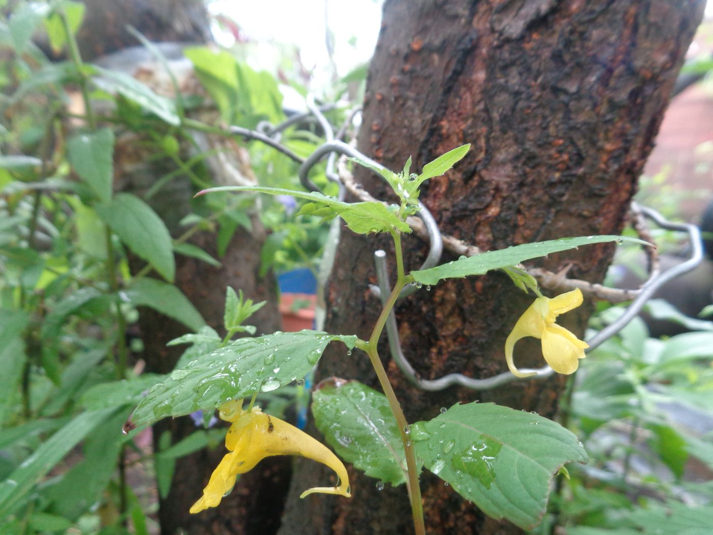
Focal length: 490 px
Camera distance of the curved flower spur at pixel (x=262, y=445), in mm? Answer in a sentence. The distance between the lens and the curved flower spur at pixel (x=262, y=445) is 123 millimetres.
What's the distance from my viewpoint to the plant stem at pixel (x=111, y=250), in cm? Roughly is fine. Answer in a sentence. The z-distance from the camera to the plant stem at pixel (x=111, y=250) is 27 centimetres.
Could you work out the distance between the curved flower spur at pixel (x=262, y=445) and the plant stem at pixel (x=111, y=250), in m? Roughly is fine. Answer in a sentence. Between the curved flower spur at pixel (x=262, y=445) and the plant stem at pixel (x=111, y=250), the distance is 0.19 metres.
